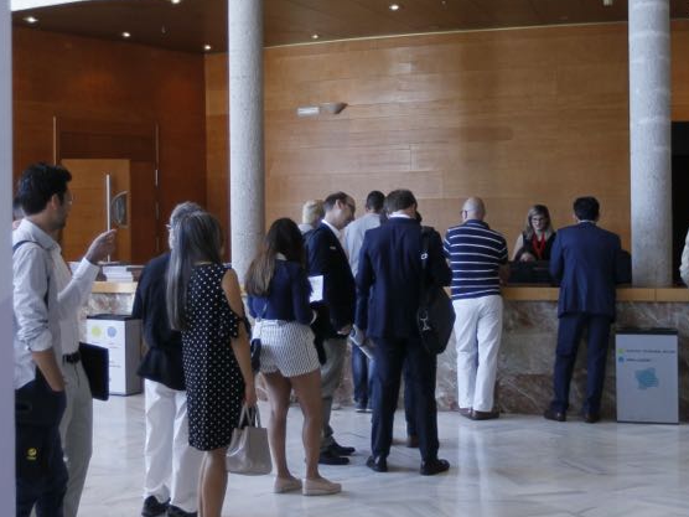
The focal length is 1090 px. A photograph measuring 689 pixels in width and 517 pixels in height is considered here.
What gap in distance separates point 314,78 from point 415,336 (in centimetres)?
848

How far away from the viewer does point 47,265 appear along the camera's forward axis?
4.21 m

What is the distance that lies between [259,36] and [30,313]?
644cm

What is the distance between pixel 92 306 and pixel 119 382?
1007 millimetres

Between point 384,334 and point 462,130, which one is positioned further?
point 462,130

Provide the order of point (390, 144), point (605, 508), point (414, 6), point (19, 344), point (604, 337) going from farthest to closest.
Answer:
point (390, 144), point (414, 6), point (604, 337), point (605, 508), point (19, 344)

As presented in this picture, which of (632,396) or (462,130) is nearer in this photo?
(632,396)

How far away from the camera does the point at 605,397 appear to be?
908cm

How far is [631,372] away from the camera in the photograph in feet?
28.9

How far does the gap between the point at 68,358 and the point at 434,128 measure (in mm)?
9950

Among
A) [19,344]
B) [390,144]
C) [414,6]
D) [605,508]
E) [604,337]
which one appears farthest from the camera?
[390,144]

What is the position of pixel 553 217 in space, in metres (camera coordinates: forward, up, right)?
(13.81, 0.51, 2.58)

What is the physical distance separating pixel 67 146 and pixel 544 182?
6138 mm

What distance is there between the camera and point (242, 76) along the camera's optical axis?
1000 centimetres

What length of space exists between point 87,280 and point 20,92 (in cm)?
932

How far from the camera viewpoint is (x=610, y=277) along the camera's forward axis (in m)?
8.75

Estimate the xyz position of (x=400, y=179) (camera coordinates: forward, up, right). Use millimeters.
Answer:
(14291, 1038, 729)

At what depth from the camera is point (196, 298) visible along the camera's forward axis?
195 inches

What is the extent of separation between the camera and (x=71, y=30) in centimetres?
1339

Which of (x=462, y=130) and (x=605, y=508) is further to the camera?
(x=462, y=130)

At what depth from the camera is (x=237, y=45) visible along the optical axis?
32.9ft

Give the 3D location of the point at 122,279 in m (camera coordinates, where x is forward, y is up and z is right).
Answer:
(10.61, -0.21, -2.19)

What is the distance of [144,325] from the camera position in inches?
221
